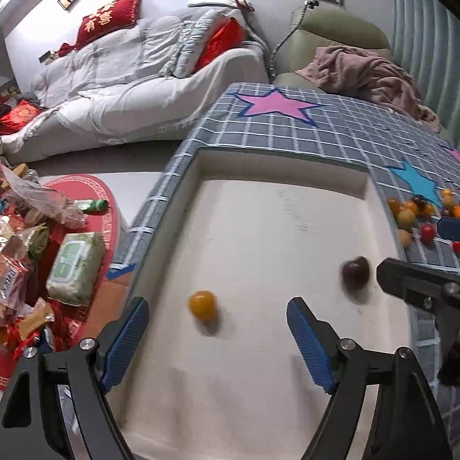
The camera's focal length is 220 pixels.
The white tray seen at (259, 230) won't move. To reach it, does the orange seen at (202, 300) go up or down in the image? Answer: up
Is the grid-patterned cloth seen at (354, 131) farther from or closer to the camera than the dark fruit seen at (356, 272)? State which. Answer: farther
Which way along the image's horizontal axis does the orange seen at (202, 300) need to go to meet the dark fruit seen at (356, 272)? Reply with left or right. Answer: right
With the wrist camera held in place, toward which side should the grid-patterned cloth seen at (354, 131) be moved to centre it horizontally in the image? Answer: left
